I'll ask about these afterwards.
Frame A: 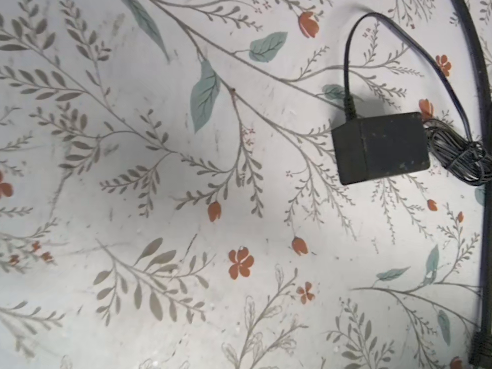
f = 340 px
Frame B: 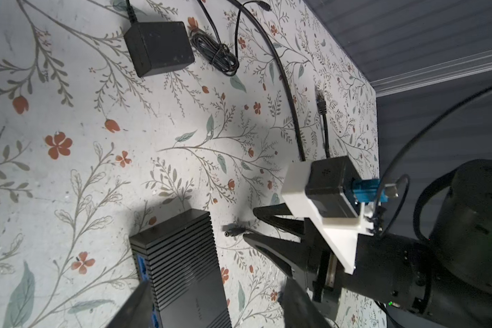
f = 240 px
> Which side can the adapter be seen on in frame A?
right
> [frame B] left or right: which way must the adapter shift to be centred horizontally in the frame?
right
